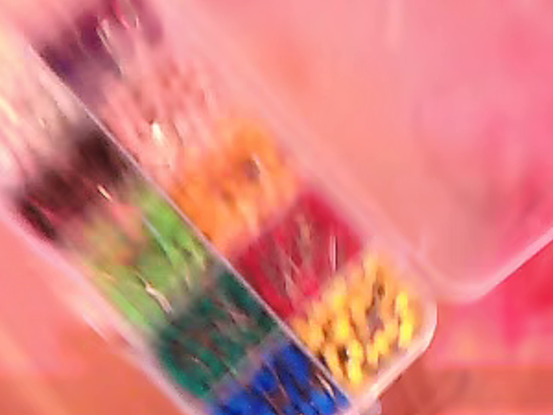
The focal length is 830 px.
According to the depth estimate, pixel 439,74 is 22.4 cm from the camera.
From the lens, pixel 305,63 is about 22.5 cm away.
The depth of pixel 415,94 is 22.4 cm.
